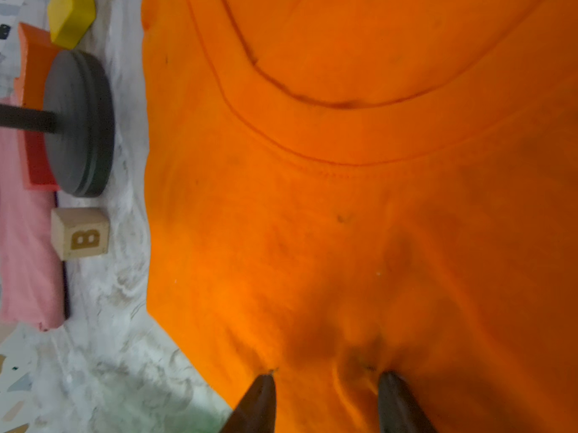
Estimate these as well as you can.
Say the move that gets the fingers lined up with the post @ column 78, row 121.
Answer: Left by 0.188 meters and up by 0.059 meters.
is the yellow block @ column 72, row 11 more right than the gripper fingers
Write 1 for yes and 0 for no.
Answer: 0
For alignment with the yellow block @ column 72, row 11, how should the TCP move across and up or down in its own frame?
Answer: Left by 0.195 meters and up by 0.128 meters.
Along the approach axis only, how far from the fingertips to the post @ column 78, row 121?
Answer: Approx. 0.157 meters.
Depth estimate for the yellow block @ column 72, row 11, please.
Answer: Approx. 0.214 meters.
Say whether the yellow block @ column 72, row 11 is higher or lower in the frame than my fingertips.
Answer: Higher.
